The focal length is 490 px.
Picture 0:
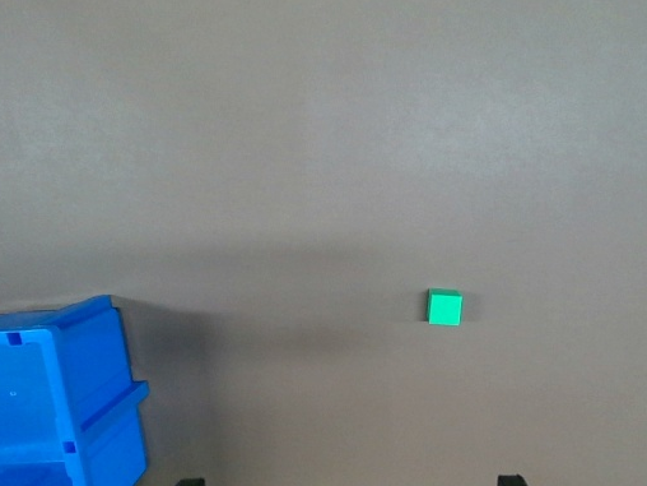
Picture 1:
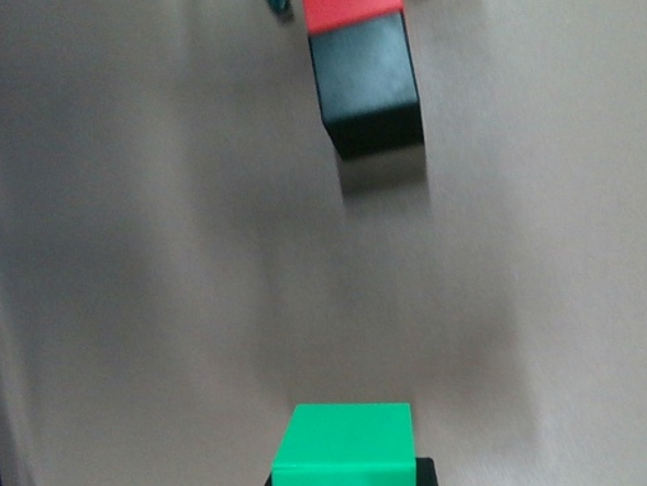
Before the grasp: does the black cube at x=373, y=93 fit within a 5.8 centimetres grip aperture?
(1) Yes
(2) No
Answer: 1
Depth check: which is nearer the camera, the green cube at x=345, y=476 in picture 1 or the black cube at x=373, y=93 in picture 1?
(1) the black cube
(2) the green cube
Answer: 2
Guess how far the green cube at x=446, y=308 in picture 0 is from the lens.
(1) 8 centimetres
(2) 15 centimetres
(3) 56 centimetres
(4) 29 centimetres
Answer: 3
